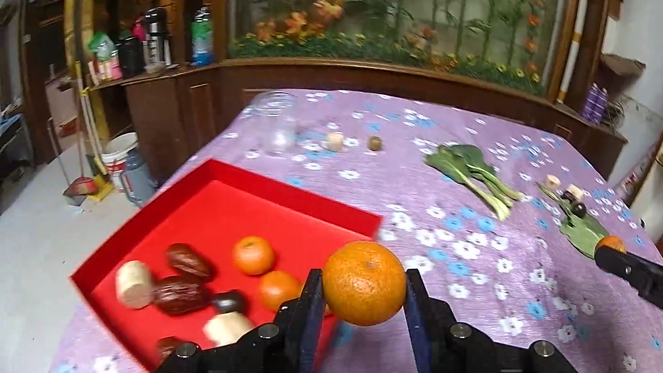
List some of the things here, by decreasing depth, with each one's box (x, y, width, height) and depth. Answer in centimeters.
1. black silver thermos: [144, 7, 27, 58]; 111.2 cm
2. clear glass jar: [253, 91, 44, 64]; 58.6 cm
3. beige cylindrical piece: [326, 133, 18, 19]; 44.0 cm
4. beige cylindrical piece: [545, 175, 16, 16]; 43.5 cm
5. green leafy vegetable: [424, 146, 85, 75]; 41.8 cm
6. dark brown olive: [571, 202, 16, 17]; 36.5 cm
7. red tray: [71, 160, 310, 212]; 30.2 cm
8. dark brown olive: [166, 243, 48, 38]; 20.7 cm
9. dark brown olive: [210, 289, 38, 25]; 19.5 cm
10. dark brown olive: [153, 276, 56, 40]; 18.0 cm
11. beige cylindrical piece: [116, 261, 38, 48]; 16.7 cm
12. beige cylindrical piece: [203, 312, 51, 34]; 16.6 cm
13. dark brown olive: [157, 336, 27, 26]; 14.5 cm

